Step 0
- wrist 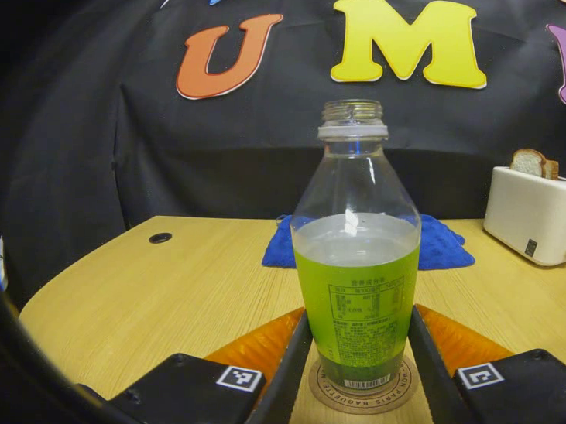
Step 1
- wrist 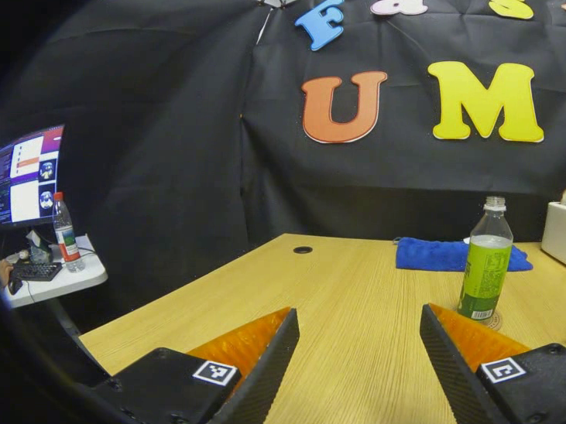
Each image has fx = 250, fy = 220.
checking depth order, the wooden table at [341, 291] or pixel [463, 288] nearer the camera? Pixel [463, 288] is closer to the camera.
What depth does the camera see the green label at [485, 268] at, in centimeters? Somewhere near 20.0 cm.
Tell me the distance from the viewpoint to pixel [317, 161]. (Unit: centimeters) Approximately 71.8 cm.
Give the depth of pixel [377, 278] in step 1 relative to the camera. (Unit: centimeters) 41.8 cm, roughly.
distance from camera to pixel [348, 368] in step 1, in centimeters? Estimated at 21.0 cm.
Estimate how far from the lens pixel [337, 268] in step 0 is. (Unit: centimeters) 8.3 cm, roughly.
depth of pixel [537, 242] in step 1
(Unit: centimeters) The camera is 39.2 cm from pixel [537, 242] in step 1.
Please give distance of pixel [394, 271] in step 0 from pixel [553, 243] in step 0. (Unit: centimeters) approx 33.9 cm
